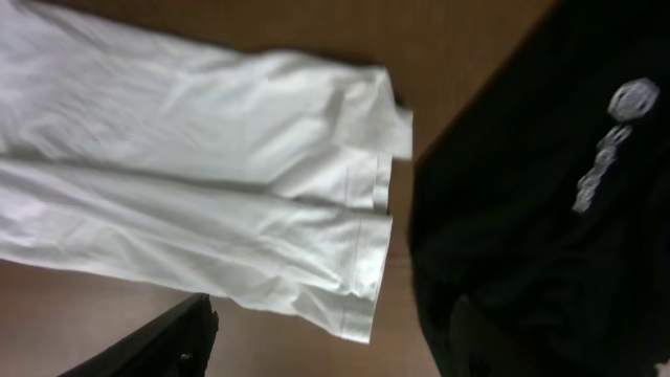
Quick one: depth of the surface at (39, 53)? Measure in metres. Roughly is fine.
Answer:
0.35 metres
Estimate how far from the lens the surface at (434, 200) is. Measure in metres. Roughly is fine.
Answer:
0.28 metres
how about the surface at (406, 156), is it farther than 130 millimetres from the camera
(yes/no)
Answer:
yes
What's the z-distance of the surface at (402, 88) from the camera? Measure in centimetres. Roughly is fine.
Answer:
28 centimetres
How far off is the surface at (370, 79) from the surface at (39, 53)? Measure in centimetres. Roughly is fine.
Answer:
35 centimetres
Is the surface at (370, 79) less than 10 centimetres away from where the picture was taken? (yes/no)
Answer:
no
